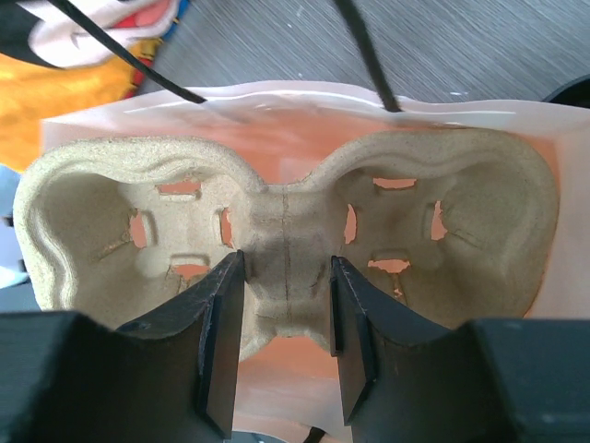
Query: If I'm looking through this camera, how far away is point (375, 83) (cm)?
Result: 36.4
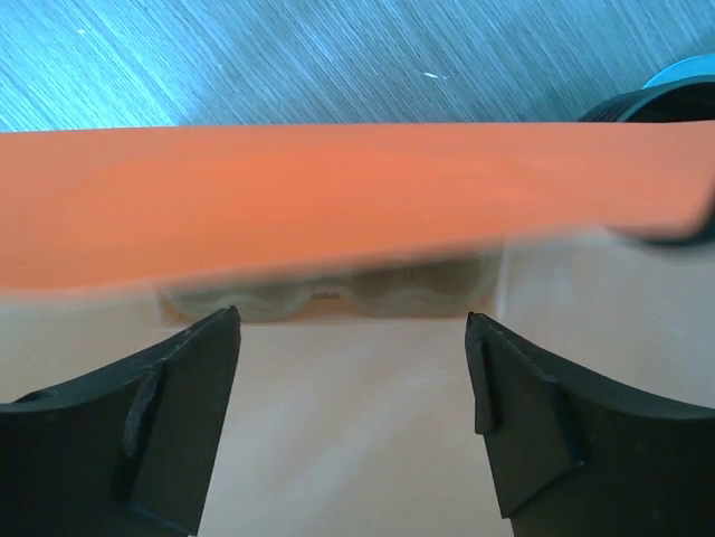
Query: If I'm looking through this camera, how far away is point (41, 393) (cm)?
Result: 7.6
